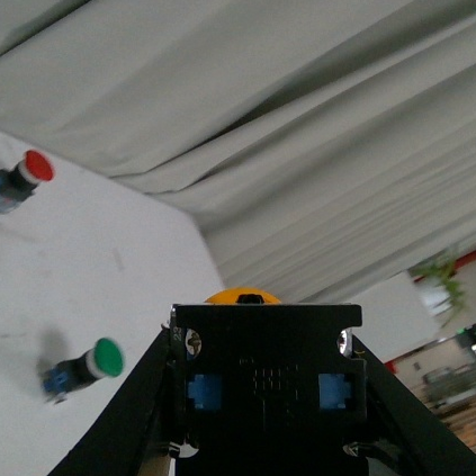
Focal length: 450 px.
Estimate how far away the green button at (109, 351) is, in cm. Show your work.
True span ~ 3.2 cm
Edge pixels: (109, 339), (109, 375)
Span in the image = 375 - 339 = 36 px
Distance from the camera = focal length * true span / span in the image = 450 * 3.2 / 36 = 40.0 cm
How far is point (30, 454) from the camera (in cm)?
37.4
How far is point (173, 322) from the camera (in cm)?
8.0
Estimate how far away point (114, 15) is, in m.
0.44
